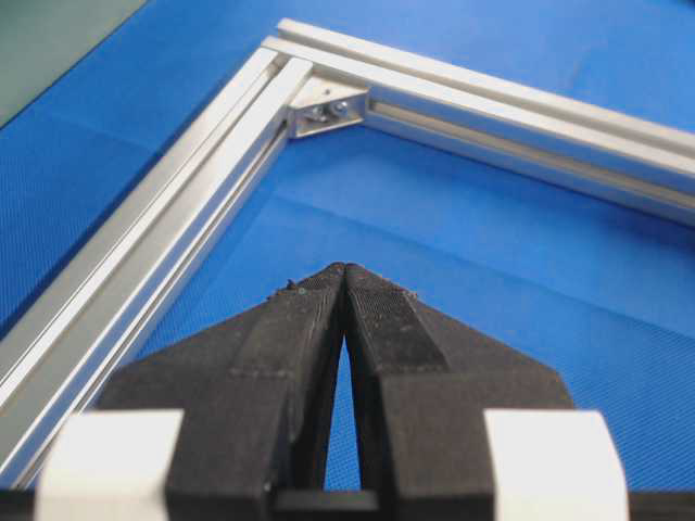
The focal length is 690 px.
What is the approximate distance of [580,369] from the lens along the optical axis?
25.6 cm

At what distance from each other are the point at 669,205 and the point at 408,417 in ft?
0.898

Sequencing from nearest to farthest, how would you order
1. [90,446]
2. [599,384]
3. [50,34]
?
[90,446], [599,384], [50,34]

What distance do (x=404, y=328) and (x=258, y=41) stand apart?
1.049ft

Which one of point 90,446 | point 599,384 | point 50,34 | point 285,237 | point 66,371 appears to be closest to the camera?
point 90,446

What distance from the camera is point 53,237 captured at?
28.5 centimetres

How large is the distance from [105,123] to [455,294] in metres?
0.187

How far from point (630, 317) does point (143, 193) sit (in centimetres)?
20.0

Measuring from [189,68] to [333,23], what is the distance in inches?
3.62

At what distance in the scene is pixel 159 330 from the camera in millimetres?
258

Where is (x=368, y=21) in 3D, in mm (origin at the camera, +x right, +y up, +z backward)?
(20, 138, -405)

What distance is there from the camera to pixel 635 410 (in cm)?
24.6

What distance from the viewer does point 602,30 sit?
413 mm

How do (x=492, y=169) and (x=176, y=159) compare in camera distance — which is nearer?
(x=176, y=159)

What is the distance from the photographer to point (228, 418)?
68 mm

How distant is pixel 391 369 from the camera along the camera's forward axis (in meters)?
0.079

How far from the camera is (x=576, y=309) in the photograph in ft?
0.900

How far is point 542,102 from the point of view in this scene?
0.315m

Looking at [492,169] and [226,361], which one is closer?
[226,361]

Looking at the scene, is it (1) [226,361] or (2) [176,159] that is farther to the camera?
(2) [176,159]

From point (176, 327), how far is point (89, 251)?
0.140ft

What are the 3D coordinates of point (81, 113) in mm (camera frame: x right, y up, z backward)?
(-124, 70, -336)

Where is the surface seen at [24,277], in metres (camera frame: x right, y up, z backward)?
(-0.122, -0.008, -0.271)
